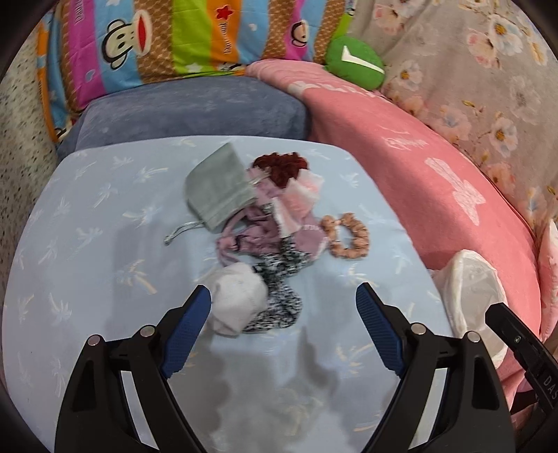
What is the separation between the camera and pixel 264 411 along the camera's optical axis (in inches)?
5.34

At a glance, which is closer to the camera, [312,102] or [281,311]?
[281,311]

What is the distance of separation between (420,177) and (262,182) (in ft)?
1.218

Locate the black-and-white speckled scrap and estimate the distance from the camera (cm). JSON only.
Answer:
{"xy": [279, 300], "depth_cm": 19.6}

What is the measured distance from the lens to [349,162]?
1.374 ft

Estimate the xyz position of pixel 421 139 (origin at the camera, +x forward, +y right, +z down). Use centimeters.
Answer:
(58.0, 47.2, -30.4)

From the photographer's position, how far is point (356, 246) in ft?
0.855

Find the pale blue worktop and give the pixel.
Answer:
(87, 265)

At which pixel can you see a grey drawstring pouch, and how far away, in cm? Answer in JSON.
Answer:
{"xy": [218, 186], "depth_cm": 22.5}

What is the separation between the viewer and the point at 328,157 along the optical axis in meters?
0.405

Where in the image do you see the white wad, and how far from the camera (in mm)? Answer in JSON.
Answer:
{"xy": [237, 301], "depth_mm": 157}

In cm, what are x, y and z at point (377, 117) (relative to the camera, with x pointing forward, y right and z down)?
(57.9, 30.3, -35.9)

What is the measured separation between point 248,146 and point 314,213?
0.180 metres

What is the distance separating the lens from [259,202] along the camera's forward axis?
237 millimetres

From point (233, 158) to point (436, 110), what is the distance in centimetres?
108.2

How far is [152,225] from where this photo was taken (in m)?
0.223

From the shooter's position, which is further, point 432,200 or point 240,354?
point 432,200

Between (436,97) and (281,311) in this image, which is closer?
(281,311)

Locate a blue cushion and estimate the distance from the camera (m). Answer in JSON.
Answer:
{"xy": [195, 105], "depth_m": 0.474}

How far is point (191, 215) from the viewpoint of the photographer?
0.246 m

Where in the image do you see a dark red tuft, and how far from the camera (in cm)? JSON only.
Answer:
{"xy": [281, 167], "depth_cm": 30.7}

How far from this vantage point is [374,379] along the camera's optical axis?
168 millimetres

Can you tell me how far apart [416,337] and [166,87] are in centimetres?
84.8
